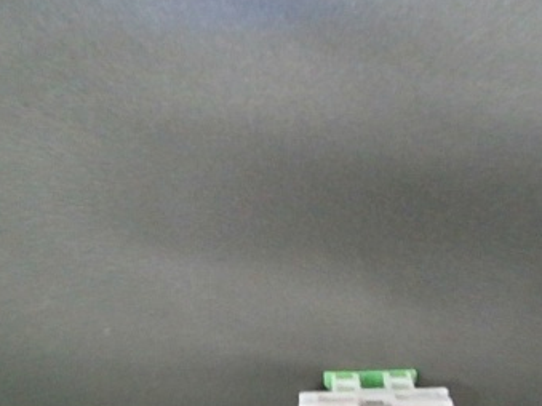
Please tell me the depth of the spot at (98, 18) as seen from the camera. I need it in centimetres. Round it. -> Seen from the camera, the spot at (98, 18) lies at a depth of 13 cm.
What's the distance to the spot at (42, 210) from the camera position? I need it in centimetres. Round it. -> Relative to the camera, the spot at (42, 210) sits at a depth of 15 cm.
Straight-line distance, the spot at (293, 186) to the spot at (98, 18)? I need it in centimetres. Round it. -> The spot at (293, 186) and the spot at (98, 18) sit about 5 cm from each other.
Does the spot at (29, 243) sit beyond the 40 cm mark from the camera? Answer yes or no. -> No.
